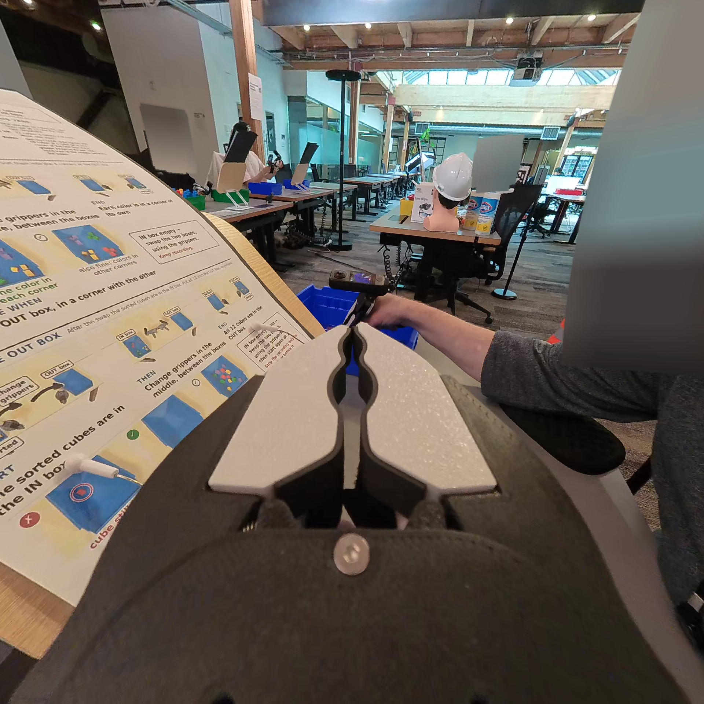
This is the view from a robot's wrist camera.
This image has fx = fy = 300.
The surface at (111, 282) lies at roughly 0.225 m from the camera.
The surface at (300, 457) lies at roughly 0.069 m from the camera.
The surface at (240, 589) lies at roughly 0.045 m from the camera.
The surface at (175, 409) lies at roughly 0.217 m from the camera.
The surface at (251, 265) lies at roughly 0.356 m from the camera.
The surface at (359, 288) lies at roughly 0.598 m from the camera.
